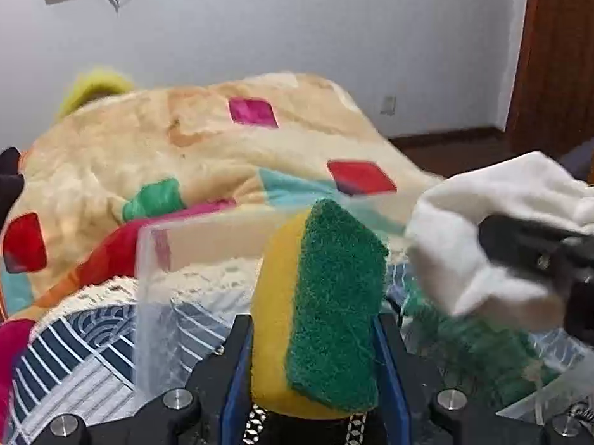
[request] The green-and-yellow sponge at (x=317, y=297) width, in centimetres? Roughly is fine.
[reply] approximately 4 cm
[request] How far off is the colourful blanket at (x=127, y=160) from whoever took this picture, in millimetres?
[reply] approximately 555 mm
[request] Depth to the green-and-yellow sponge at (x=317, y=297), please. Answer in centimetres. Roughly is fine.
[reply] approximately 11 cm
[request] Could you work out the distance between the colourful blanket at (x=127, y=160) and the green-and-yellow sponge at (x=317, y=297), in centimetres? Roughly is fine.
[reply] approximately 55 cm
